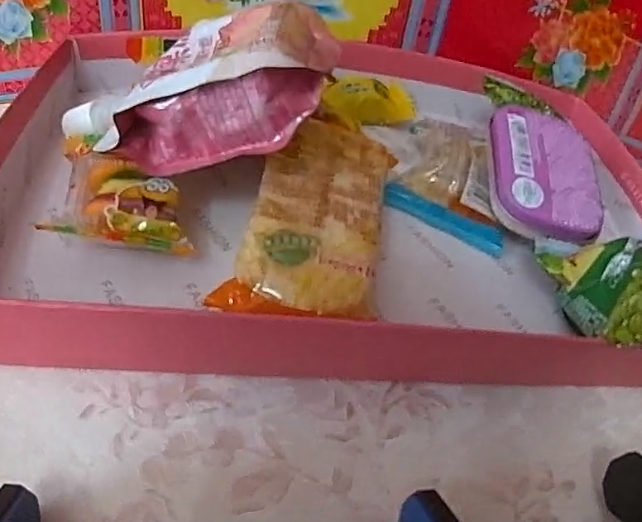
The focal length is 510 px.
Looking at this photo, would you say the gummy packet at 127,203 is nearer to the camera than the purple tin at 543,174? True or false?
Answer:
true
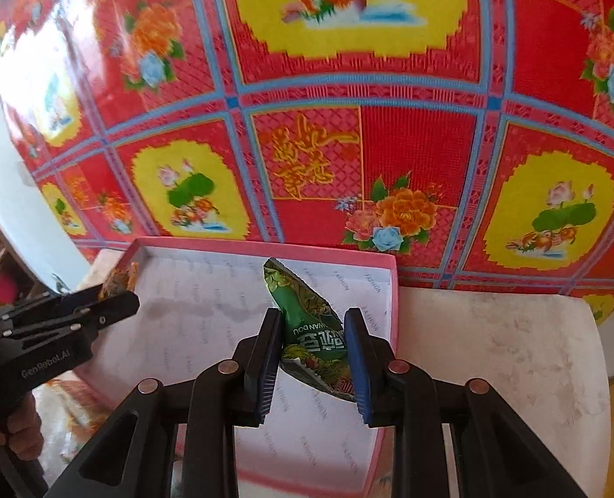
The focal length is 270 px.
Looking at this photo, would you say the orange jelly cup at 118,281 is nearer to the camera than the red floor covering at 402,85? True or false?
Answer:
false
